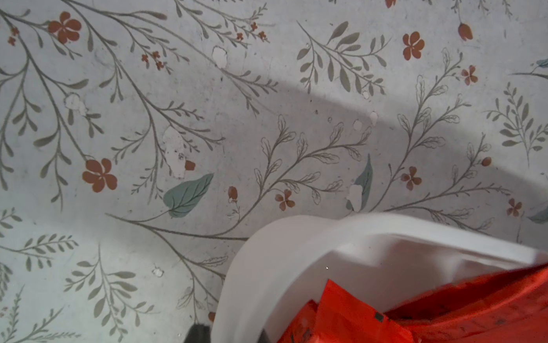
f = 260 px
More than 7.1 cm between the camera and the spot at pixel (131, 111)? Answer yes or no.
yes
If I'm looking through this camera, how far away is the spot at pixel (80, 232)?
around 13.0 cm
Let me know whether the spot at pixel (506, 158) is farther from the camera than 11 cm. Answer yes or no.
yes
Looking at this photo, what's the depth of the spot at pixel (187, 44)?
around 14.8 cm
